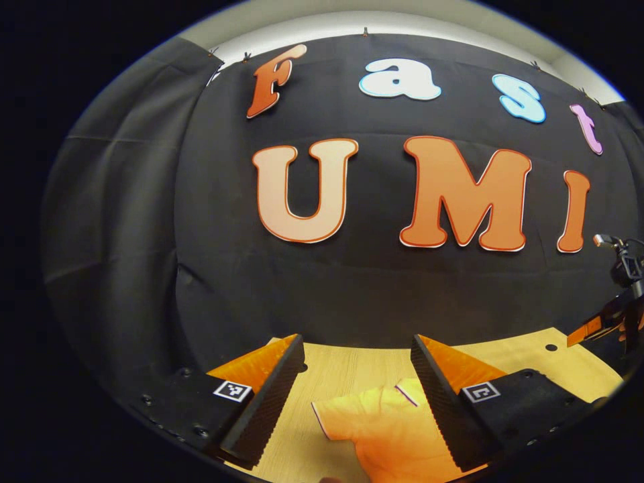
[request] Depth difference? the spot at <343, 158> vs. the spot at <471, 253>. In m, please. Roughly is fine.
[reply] The gap is 0.08 m.
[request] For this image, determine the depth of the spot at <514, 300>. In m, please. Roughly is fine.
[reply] Depth: 0.42 m.
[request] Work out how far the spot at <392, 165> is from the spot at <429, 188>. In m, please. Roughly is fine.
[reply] That's roughly 0.12 m.
